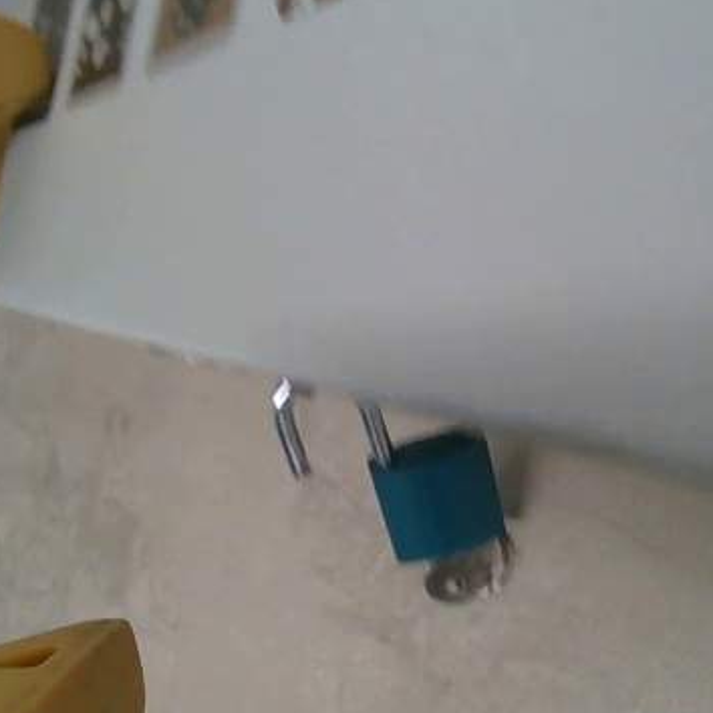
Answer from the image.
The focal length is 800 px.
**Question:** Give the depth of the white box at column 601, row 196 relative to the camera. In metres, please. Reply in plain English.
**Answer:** The white box at column 601, row 196 appears at a camera distance of 0.063 meters.

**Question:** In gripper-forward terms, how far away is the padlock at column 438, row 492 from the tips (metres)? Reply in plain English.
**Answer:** The remaining forward travel before the fingers are even with the padlock at column 438, row 492 is 0.062 meters.

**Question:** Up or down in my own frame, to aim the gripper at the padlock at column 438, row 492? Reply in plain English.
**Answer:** In the gripper's own frame, pointing straight at the padlock at column 438, row 492 requires the gripper to move down.

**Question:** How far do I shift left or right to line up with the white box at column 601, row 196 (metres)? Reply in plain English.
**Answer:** The arm's lateral step to align the jaws with the white box at column 601, row 196 is 0.013 meters right.

